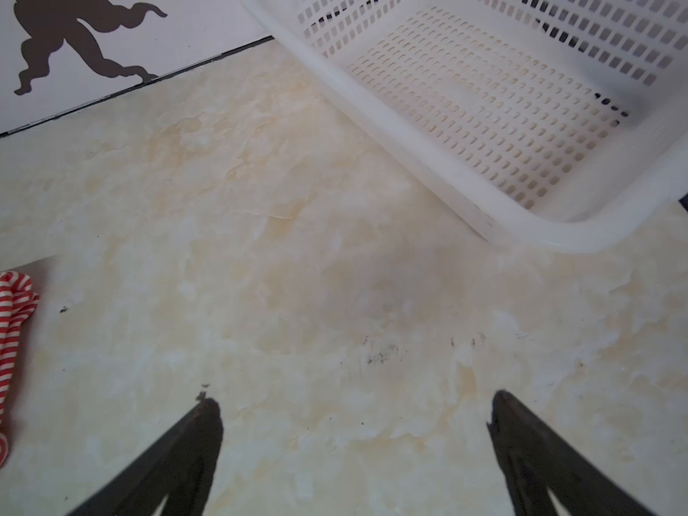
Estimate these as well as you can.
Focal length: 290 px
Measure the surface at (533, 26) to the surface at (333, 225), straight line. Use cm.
approx. 28.8 cm

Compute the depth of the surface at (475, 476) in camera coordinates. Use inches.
approx. 7.5 in

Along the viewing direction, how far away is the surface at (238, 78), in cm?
approx. 38.2 cm

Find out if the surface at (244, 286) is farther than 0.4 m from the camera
no

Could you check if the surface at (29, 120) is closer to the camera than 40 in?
yes

